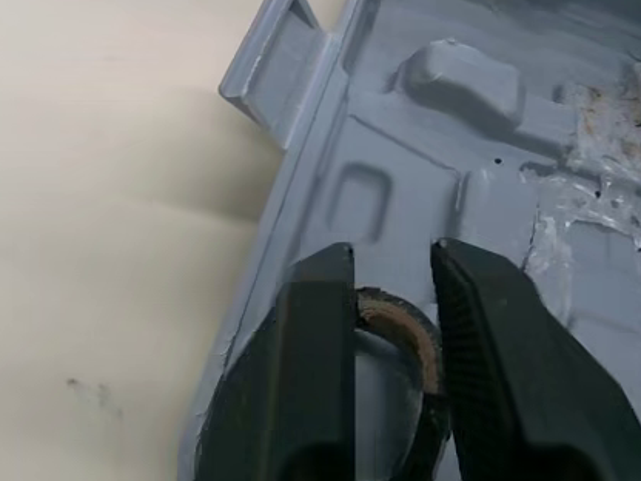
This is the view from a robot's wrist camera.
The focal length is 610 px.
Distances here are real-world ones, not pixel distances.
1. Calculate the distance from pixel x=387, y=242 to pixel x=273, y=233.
2.8 centimeters
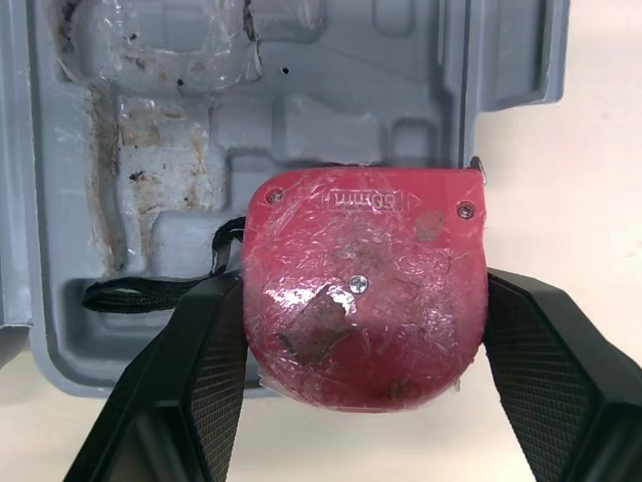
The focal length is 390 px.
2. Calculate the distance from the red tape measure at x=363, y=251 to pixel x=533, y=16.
7.5 centimeters
